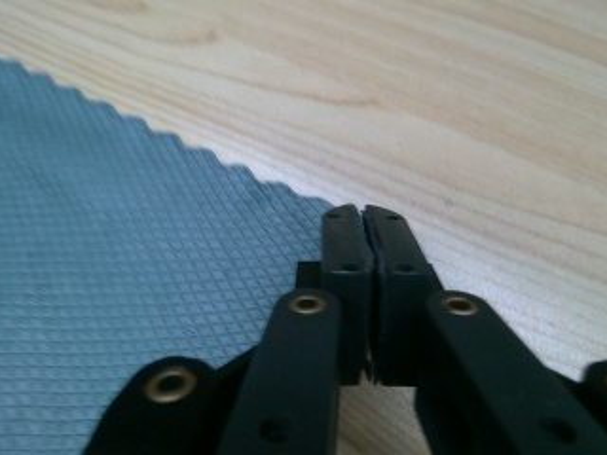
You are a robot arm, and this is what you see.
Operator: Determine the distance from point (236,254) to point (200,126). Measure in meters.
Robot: 0.050 m.
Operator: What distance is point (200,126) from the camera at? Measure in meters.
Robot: 0.136 m.
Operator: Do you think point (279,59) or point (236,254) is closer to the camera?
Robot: Point (236,254).
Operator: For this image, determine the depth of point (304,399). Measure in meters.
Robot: 0.052 m.
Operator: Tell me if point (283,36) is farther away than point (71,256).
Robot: Yes.
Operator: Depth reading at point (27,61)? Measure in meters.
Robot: 0.151 m.
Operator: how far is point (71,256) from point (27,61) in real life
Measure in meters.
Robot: 0.082 m.
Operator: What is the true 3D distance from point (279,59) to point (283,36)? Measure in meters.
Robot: 0.011 m.
